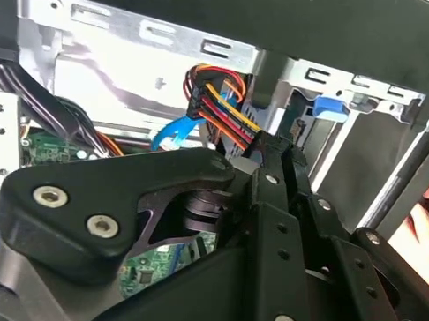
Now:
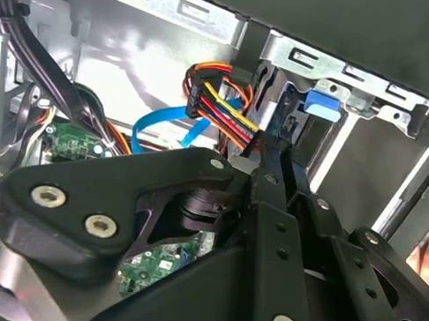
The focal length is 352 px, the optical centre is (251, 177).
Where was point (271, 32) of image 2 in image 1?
[288, 58]
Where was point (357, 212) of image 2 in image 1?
[350, 182]
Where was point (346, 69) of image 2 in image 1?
[354, 79]
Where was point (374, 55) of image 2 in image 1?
[380, 67]
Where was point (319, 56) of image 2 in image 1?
[331, 72]
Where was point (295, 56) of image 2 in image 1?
[310, 75]
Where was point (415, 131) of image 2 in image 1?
[409, 120]
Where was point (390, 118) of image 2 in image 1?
[387, 110]
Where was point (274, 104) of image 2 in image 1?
[281, 110]
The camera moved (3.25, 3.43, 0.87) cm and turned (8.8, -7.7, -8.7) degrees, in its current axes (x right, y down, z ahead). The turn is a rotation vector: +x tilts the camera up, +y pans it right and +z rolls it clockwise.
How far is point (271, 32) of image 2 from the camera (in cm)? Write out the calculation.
In image 1: (288, 58)
Lens distortion: small
Corrected for the turn = (288, 58) rotated by (-8.8, 7.7, 8.7) degrees = (348, 124)
Shift in y = 124 - 32 = 92 px
Pixels from centre = 124 - 177 = -53 px
Depth = (focal length × move down - pixels from centre × move ahead) / shift = (352 × 3.43 - (-53) × 0.87) / 92 = (1207.36 - (-46.11)) / 92 = 1253.47 / 92 = 13.6 cm
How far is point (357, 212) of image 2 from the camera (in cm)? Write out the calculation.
In image 1: (350, 182)
Lens distortion: small
Corrected for the turn = (350, 182) rotated by (-8.8, 7.7, 8.7) degrees = (399, 258)
Shift in y = 258 - 212 = 46 px
Pixels from centre = 258 - 177 = 81 px
Depth = (focal length × move down - pixels from centre × move ahead) / shift = (352 × 3.43 - 81 × 0.87) / 46 = (1207.36 - 70.47) / 46 = 1136.89 / 46 = 24.7 cm
